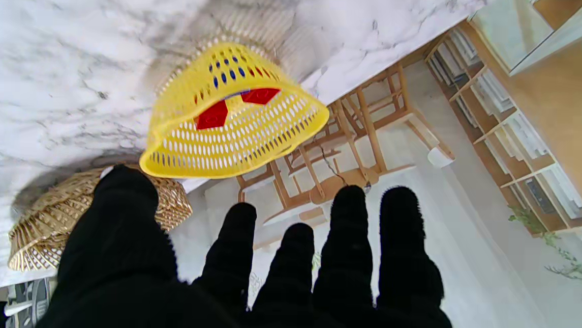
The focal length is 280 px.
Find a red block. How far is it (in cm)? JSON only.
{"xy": [211, 119], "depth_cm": 30.0}
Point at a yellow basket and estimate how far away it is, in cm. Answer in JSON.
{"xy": [222, 151], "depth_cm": 35.1}
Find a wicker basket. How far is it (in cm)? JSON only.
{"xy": [39, 233], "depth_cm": 32.1}
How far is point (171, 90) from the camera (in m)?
0.24
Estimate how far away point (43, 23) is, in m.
0.17
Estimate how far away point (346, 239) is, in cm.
11.1
